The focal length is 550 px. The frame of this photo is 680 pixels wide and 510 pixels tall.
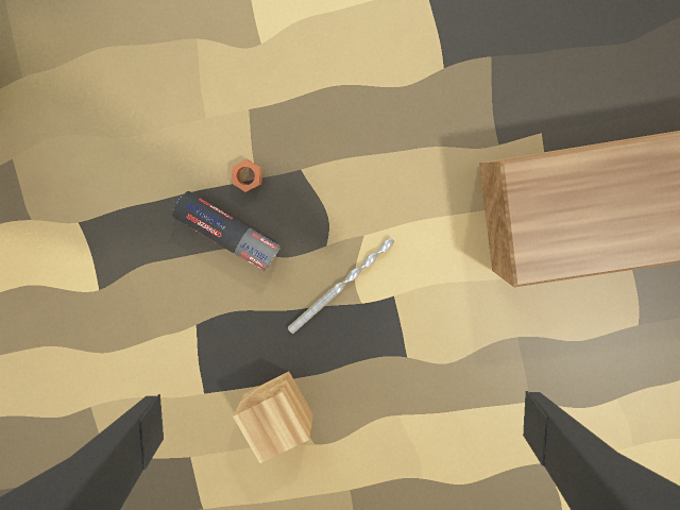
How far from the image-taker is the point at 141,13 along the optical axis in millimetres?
251

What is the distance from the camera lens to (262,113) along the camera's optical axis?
0.842 feet

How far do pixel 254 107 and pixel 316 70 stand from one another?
0.109 ft

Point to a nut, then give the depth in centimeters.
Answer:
(237, 177), 25.6 centimeters

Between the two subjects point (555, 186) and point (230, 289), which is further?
point (230, 289)

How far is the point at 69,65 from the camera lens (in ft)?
0.838

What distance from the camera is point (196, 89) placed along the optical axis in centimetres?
25.6

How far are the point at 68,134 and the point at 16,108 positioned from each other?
0.027 meters

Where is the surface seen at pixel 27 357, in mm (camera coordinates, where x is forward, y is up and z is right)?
(278, -52, -157)

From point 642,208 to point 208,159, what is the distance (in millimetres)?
188

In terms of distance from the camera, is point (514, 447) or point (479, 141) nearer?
point (479, 141)

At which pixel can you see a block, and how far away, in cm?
(583, 209), 22.1 cm

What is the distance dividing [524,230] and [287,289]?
0.372 ft

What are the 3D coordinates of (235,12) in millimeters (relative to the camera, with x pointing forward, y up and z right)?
(250, 110, -47)

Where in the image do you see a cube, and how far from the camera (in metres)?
(274, 418), 0.252 metres

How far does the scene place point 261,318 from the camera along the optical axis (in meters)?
0.272

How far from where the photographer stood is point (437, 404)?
277mm

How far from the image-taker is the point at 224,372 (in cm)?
27.7

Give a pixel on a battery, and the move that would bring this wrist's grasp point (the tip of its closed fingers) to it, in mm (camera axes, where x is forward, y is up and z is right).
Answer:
[225, 231], offset (97, 56, -53)

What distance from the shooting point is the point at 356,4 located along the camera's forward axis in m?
0.248
